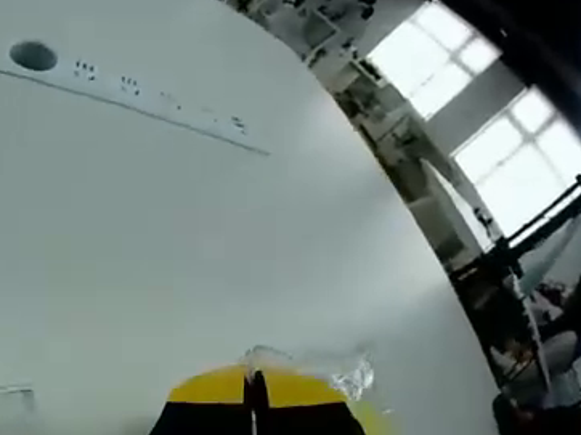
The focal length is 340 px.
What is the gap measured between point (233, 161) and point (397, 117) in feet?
16.189

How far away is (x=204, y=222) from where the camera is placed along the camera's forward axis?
22.5cm

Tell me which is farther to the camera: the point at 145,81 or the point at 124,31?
the point at 124,31

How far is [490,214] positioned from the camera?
4.088m

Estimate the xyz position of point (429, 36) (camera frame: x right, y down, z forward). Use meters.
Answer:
(2.329, -2.895, 4.632)

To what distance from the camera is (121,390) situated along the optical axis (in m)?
0.118

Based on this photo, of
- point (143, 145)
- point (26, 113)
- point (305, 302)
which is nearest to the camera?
point (26, 113)

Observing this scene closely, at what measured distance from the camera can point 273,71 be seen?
2.020 feet

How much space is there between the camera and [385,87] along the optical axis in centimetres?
458.7

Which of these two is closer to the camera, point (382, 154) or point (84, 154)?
point (84, 154)

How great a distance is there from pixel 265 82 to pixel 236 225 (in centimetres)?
35.6

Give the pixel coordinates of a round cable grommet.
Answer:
(34, 56)

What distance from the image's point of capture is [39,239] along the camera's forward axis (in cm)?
12.7

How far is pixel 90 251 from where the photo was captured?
0.147 meters

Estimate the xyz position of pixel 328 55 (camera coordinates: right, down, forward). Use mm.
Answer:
(479, -1902, 3682)

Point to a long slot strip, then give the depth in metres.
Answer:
(138, 93), 0.253 metres

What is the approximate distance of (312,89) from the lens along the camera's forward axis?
75.8 cm

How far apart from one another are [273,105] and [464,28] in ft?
18.162

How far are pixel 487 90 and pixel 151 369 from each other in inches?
210.61
